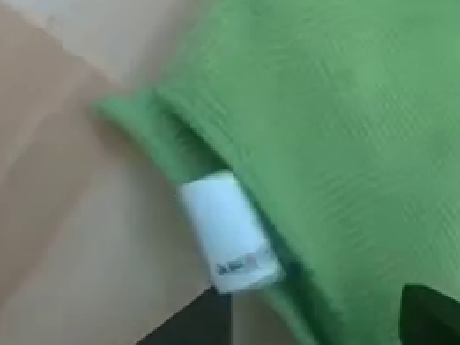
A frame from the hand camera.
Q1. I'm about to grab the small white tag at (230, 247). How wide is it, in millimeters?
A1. roughly 12 mm

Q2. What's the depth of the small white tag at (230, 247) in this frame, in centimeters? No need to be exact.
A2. roughly 11 cm

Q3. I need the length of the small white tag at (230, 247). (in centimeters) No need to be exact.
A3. roughly 2 cm

